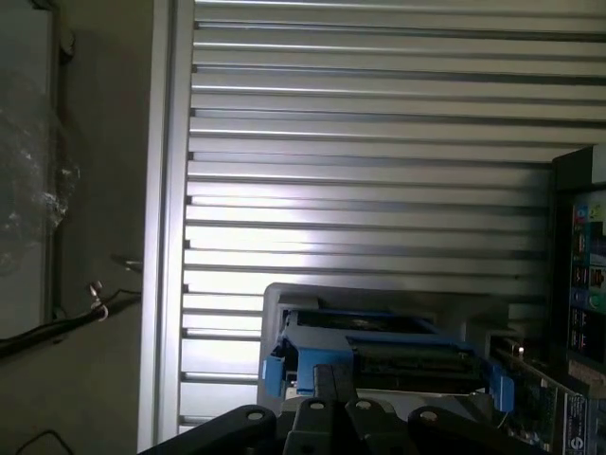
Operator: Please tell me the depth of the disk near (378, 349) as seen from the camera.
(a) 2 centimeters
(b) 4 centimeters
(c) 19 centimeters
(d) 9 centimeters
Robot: (c) 19 centimeters
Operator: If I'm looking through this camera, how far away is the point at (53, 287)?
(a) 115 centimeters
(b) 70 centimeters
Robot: (a) 115 centimeters
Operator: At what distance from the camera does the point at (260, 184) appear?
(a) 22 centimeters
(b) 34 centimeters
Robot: (b) 34 centimeters
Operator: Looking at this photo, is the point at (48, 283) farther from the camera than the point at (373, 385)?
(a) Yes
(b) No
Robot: (a) Yes
